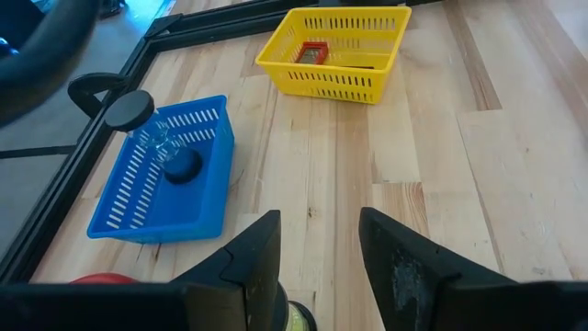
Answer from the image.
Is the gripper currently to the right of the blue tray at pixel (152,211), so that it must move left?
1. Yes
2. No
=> 1.
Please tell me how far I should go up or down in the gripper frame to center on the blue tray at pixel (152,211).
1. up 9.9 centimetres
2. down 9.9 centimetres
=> 2.
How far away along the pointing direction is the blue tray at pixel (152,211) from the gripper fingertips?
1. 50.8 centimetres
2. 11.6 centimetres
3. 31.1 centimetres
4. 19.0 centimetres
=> 4.
